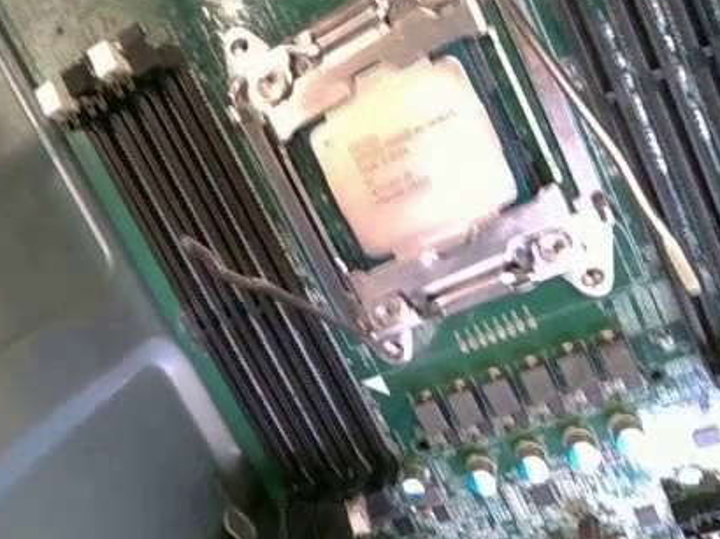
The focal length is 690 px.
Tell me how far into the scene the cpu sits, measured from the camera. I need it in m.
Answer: 0.174
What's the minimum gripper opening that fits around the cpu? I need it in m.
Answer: 0.043
